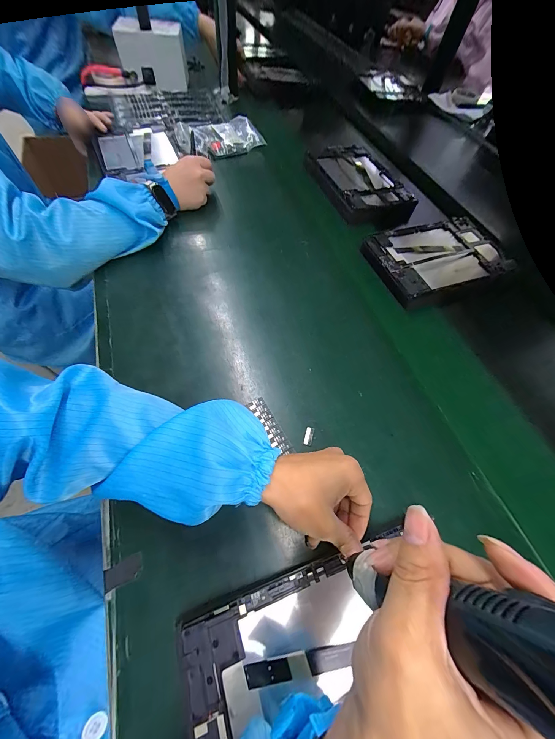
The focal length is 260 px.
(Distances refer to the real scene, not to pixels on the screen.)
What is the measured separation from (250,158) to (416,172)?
0.805 meters

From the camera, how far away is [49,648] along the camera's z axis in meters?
0.228

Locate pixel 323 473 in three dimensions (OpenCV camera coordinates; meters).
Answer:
(0.039, 0.089, 0.223)

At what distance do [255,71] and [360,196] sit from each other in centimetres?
75.7

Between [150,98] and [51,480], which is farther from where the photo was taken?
[150,98]

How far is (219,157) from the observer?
1.887ft

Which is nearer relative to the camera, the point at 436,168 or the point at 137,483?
the point at 137,483

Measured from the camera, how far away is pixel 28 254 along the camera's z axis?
13.44 inches

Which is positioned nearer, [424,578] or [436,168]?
[424,578]

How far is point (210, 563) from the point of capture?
245mm

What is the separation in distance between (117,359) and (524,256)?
4.146 feet

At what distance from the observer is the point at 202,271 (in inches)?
16.37

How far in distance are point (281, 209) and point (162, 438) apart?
0.459m

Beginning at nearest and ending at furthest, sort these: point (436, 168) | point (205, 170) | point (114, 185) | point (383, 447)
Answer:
1. point (383, 447)
2. point (114, 185)
3. point (205, 170)
4. point (436, 168)

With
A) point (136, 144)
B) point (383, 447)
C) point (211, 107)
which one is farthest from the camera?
point (211, 107)

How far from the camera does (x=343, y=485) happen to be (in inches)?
8.70

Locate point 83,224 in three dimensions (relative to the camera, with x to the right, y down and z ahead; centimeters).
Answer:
(-27.5, -20.6, 37.0)

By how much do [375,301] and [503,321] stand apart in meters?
0.918

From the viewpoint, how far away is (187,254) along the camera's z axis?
431 mm

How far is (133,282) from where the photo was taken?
39.0cm

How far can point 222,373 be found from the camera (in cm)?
32.8

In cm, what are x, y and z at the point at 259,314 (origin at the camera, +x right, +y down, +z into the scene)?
(-2.6, -8.0, 37.9)

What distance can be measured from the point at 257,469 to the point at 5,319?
65.7 centimetres
